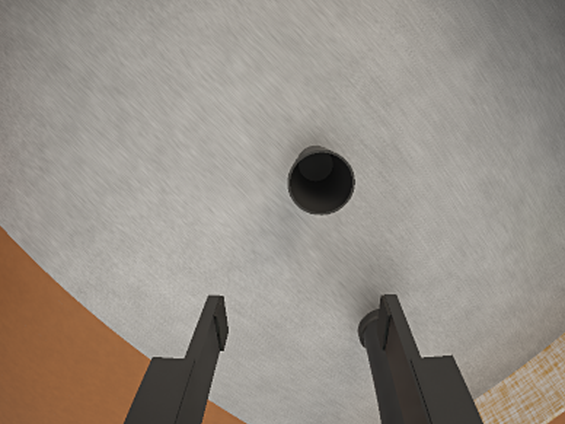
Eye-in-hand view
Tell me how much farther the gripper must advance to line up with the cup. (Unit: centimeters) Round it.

37 cm

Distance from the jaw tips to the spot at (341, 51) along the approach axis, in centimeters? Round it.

38 cm

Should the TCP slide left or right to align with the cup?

right

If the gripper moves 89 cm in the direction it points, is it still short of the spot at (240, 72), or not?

no

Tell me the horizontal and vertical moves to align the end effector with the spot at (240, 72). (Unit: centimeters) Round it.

left by 8 cm, then up by 11 cm

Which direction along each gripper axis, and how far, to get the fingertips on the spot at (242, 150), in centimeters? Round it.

left by 8 cm, then up by 0 cm, then forward by 38 cm

